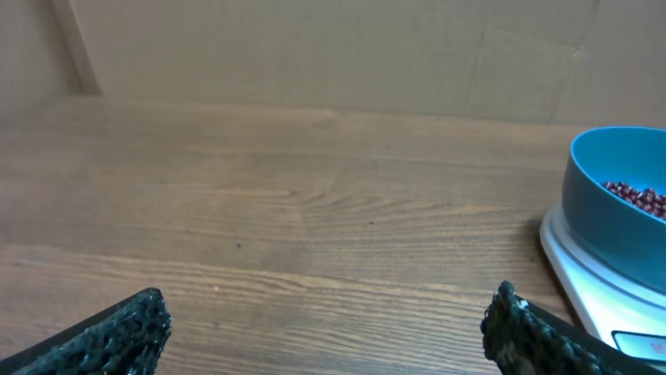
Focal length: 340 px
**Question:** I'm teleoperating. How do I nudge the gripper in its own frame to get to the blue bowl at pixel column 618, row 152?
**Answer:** The hand-frame displacement from the fingertips to the blue bowl at pixel column 618, row 152 is 10.6 inches right, 1.5 inches down and 9.1 inches forward.

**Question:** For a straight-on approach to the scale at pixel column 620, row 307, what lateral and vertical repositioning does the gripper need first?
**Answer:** The in-plane displacement between the gripper axis and the scale amounts to 8.2 inches right and 4.5 inches down.

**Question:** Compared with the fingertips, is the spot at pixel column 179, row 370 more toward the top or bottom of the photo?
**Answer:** The spot at pixel column 179, row 370 is nearer the bottom of the photo than the fingertips.

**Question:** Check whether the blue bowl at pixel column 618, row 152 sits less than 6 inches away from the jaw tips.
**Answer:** no

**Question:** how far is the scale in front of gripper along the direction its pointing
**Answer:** Counting only the direction the gripper points, the scale is ahead of the jaw tips by 4.4 inches.

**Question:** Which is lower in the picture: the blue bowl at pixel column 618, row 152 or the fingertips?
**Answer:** In the picture, the fingertips appear lower than the blue bowl at pixel column 618, row 152.

